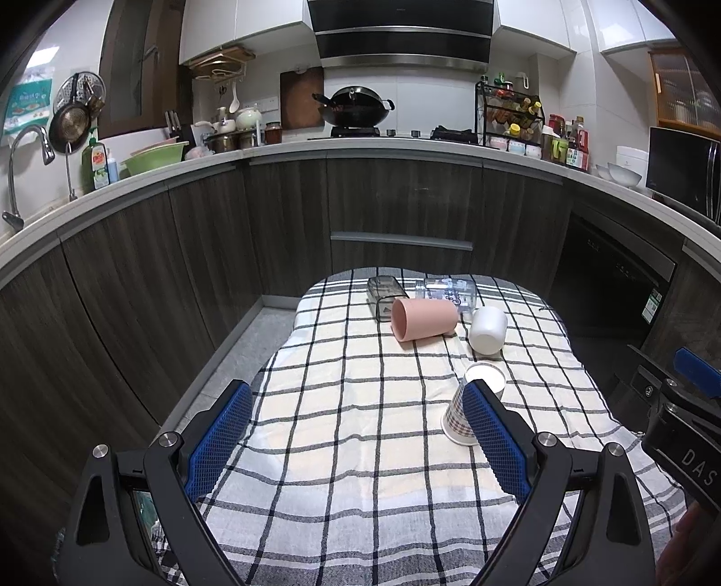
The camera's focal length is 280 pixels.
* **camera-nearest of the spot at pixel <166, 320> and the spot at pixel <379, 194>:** the spot at pixel <166, 320>
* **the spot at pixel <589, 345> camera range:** 68 cm
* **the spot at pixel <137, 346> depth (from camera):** 60 cm
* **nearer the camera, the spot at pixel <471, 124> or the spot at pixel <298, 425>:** the spot at pixel <298, 425>
